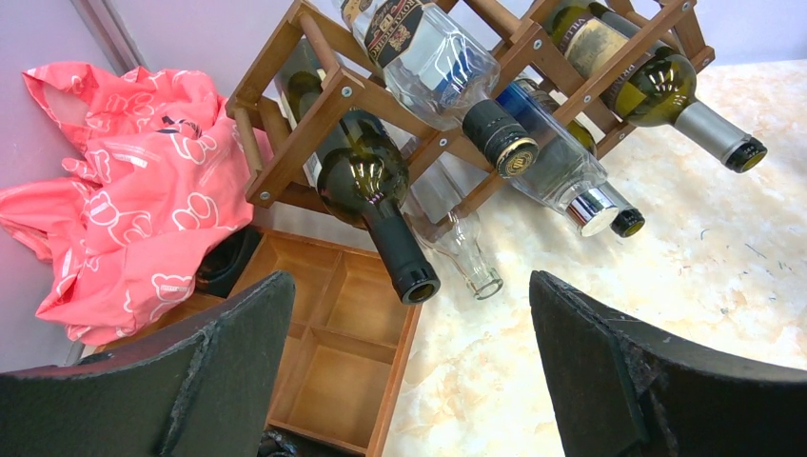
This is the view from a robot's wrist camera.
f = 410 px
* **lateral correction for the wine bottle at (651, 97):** 224 millimetres right
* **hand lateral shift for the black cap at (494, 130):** 51 millimetres right
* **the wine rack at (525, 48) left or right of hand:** Right
